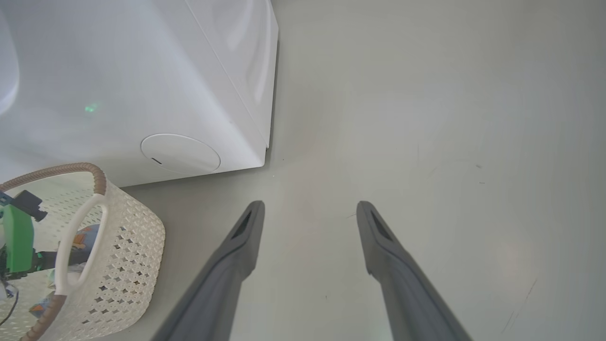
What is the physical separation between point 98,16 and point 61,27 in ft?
0.12

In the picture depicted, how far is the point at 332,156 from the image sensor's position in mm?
362

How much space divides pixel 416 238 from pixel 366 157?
129 mm

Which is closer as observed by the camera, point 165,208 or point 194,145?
point 194,145

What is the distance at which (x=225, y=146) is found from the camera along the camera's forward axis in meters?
0.32

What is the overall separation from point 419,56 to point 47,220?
71.6cm

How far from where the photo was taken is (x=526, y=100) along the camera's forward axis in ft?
1.07

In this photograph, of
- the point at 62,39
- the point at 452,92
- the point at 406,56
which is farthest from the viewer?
the point at 406,56

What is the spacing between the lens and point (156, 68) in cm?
20.7

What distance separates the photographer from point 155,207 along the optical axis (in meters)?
0.40

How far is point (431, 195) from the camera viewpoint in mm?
297

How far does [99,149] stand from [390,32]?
547mm

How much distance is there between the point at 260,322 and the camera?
0.903 ft

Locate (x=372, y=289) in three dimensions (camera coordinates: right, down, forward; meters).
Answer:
(0.078, 0.139, 0.263)

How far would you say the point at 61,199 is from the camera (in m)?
0.35

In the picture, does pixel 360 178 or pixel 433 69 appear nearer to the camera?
pixel 360 178

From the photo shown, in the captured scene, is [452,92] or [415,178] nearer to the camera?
[415,178]

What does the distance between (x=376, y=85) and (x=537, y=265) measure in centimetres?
32.9

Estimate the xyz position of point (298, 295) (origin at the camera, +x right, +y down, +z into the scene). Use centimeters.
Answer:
(-0.6, 15.5, 27.9)

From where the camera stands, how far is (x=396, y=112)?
0.37 m

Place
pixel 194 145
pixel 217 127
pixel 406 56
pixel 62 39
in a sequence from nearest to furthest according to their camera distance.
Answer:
pixel 62 39, pixel 217 127, pixel 194 145, pixel 406 56

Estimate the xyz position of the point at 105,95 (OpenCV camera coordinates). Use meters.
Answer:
(-0.205, -0.074, 0.233)

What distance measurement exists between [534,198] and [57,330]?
51.9 centimetres
